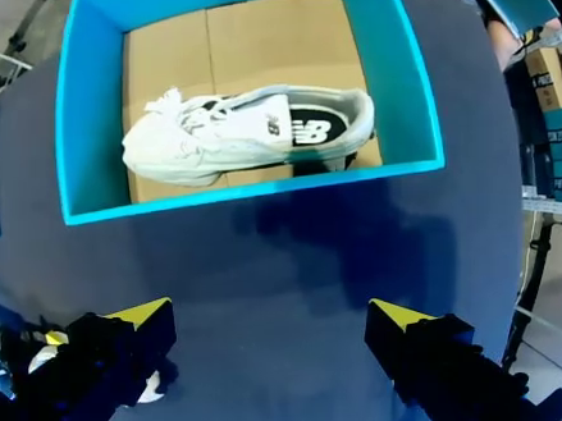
Q1. What's the distance from my viewpoint to the point at (295, 216)? Measure in m. Format: JSON
A1. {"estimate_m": 0.353}

Q2. Which is at less depth: the point at (447, 218) or the point at (69, 115)? Format: JSON
A2. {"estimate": "point at (69, 115)"}

Q3. So how far is the point at (329, 270) from the point at (352, 347)? Measure in m. Format: JSON
A3. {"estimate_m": 0.141}

Q4. Give the 3D distance separating the point at (383, 5) and the point at (295, 216). Measure in m. Format: JSON
A4. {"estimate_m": 0.288}

Q5. I need to know if the point at (329, 270) is closer than 0.25 m to the camera. Format: JSON
A5. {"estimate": false}

Q6. At what distance from the camera does the point at (223, 122) appear? Measure in m. Format: JSON
A6. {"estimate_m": 0.248}

